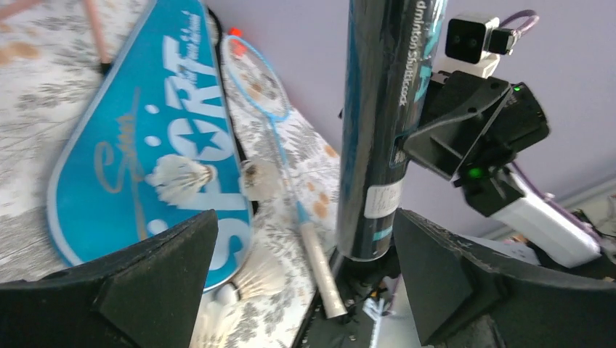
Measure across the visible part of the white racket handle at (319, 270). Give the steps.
True span ≈ 15.8 cm
Edges: (302, 223), (337, 316)
Span in pixels = √((337 - 302)² + (316 - 223)²) = 99 px
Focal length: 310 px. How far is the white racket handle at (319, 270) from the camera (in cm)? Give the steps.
Distance from the camera = focal length · true span / span in pixels = 310 · 15.8 / 99 = 49.5 cm
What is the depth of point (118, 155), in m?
0.388
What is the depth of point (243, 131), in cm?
61.1
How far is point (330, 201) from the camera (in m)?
0.680
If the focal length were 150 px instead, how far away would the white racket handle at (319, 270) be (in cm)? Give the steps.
Distance from the camera = focal length · true span / span in pixels = 150 · 15.8 / 99 = 23.9 cm
